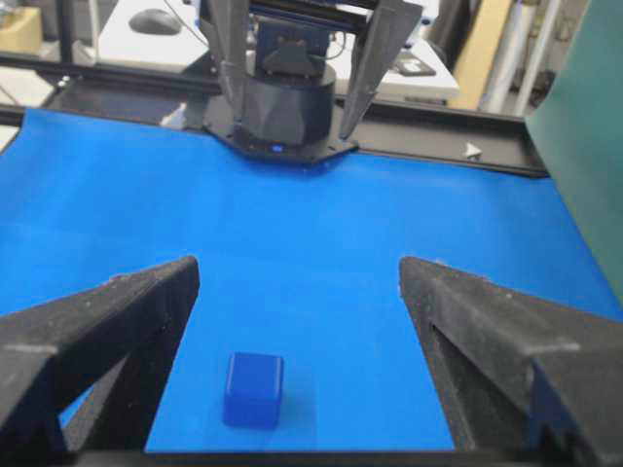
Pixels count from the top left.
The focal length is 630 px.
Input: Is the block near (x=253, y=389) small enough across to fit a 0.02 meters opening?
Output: no
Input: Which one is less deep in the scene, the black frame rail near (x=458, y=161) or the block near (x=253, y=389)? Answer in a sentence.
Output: In the depth comparison of the black frame rail near (x=458, y=161) and the block near (x=253, y=389), the closer one is the block.
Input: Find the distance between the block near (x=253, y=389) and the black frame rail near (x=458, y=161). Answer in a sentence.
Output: The actual distance between the block near (x=253, y=389) and the black frame rail near (x=458, y=161) is close to 0.496 meters.
